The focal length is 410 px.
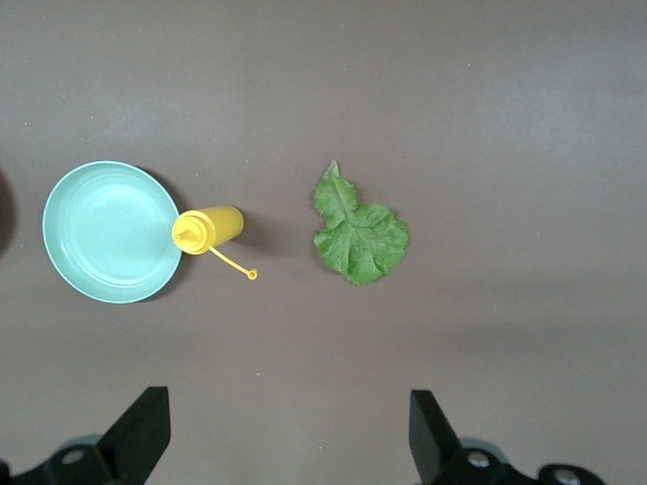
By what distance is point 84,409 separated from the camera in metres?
0.63

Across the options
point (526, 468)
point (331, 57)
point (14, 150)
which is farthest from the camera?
point (526, 468)

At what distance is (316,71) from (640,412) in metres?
0.67

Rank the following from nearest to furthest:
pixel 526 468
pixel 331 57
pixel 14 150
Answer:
pixel 331 57 → pixel 14 150 → pixel 526 468

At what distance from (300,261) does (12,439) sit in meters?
0.55

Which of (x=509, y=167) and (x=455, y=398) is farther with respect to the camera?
(x=455, y=398)

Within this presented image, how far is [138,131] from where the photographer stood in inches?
22.20

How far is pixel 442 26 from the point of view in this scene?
0.53 metres

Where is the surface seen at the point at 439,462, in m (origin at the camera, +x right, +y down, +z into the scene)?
(0.032, 0.061, 0.112)

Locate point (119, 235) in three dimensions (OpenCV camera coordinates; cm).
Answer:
(-29.1, -1.0, 58.1)

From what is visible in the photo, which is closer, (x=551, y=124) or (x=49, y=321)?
(x=551, y=124)

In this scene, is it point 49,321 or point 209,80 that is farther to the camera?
point 49,321

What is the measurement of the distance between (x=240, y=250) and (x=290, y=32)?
0.983 feet

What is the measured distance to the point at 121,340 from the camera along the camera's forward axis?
24.05 inches

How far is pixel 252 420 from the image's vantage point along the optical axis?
0.62 meters

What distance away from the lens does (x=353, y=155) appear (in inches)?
21.94

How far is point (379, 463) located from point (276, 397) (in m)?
0.19

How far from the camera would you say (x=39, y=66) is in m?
0.56

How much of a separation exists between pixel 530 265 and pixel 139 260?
55.1cm

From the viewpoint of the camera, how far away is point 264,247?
1.907 ft

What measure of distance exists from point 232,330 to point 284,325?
0.255 feet

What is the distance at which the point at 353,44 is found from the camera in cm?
53.6

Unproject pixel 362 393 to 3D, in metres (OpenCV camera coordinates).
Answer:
(0.058, 0.225, 0.608)
